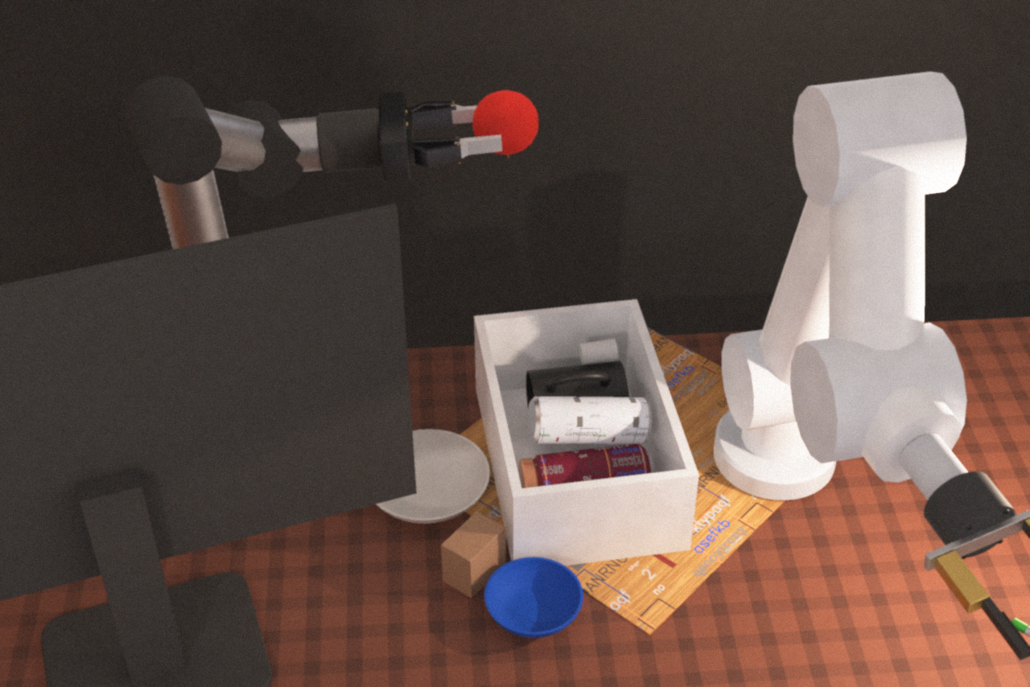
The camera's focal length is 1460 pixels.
point (970, 598) vs point (678, 436) nearer: Point (970, 598).
closest to lens, the cylinder @ (598, 351) or point (643, 287): The cylinder @ (598, 351).
camera range to the bowl @ (442, 478): 1.71 m.
the box @ (473, 553) depth (from camera): 1.55 m.
distance the box @ (473, 553) to the cylinder @ (598, 351): 0.32 m.
measured distance the bowl @ (442, 478) to point (643, 287): 0.71 m.
point (229, 666) z-depth: 1.50 m.
